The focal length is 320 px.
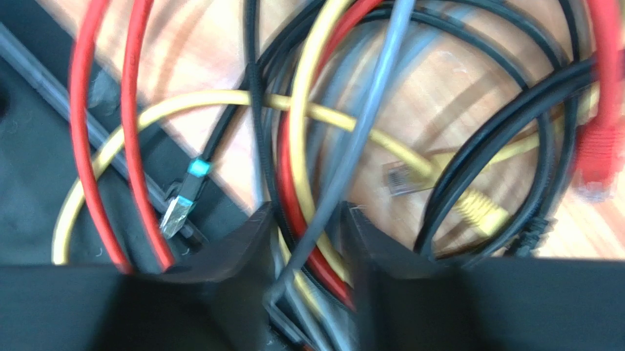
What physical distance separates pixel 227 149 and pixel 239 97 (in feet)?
0.090

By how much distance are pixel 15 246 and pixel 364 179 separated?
19.3 centimetres

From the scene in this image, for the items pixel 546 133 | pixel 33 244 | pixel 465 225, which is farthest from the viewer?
pixel 33 244

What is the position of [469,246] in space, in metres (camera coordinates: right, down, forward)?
(0.078, 0.035, 0.150)

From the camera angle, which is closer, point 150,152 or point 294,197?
point 294,197

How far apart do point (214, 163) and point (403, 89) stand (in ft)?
0.321

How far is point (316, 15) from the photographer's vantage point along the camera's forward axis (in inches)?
5.30

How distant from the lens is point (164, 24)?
149 mm

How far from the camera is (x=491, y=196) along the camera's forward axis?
5.78 inches

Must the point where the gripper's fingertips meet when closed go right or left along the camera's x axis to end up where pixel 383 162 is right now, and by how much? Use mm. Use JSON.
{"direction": "right", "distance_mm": 36}

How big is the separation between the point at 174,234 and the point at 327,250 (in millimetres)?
85

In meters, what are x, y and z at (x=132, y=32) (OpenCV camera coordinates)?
(-0.078, -0.063, 0.138)

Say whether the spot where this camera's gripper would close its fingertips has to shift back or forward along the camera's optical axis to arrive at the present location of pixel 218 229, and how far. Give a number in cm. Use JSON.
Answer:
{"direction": "forward", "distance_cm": 2.1}

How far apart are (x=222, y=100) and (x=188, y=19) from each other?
4.2cm

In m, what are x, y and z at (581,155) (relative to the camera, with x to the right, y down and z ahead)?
(0.107, -0.008, 0.123)

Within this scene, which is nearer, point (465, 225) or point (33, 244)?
point (465, 225)

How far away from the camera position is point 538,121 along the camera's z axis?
0.125 m

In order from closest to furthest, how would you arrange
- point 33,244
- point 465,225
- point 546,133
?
1. point 546,133
2. point 465,225
3. point 33,244

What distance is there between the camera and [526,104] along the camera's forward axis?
0.381 feet

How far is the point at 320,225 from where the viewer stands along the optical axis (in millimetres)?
133

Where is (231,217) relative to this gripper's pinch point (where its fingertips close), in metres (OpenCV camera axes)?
(-0.040, 0.006, 0.017)

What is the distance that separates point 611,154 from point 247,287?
14.0 cm

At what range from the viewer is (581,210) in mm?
146

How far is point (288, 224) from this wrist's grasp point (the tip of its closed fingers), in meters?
0.015

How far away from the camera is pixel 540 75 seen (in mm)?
136

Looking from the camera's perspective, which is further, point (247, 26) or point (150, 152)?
point (150, 152)

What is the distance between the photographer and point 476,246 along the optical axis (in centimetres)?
14.7
